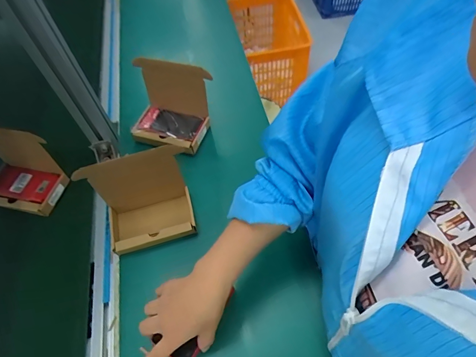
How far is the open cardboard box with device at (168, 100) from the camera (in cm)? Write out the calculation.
Edge pixels: (184, 63), (184, 152)
Physical span ≈ 16.6 cm
Span in the image = 152 - 63 = 89 px
Focal length ≈ 330 px
Depth = focal length × physical span / span in the image = 330 × 16.6 / 89 = 61.6 cm
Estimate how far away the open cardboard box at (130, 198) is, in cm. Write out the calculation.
Edge pixels: (71, 179), (182, 149)
Physical span ≈ 17.6 cm
Span in the image = √((182 - 71)² + (179 - 149)²) = 115 px
Depth = focal length × physical span / span in the image = 330 × 17.6 / 115 = 50.5 cm
